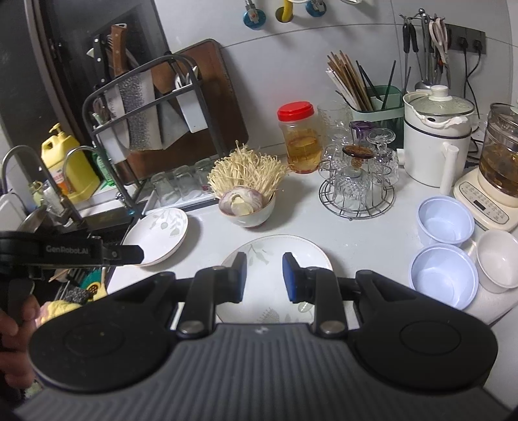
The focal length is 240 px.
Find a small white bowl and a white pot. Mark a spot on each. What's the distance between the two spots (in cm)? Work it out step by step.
Small white bowl: pixel (252, 220), depth ~ 45.3 cm
White pot: pixel (436, 143), depth ~ 38.4 cm
Gap in the image plane ~ 39.9 cm
Depth gap = 45.3 - 38.4 = 6.9 cm
Distance = sqrt(gap in the image plane**2 + depth gap**2) = sqrt(39.9**2 + 6.9**2) = 40.5 cm
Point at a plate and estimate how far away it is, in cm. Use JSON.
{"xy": [265, 303], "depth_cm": 34.8}
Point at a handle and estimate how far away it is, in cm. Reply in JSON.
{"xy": [119, 29], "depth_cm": 33.2}
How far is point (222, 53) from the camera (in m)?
0.525
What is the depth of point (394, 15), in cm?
43.6
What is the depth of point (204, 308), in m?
0.064
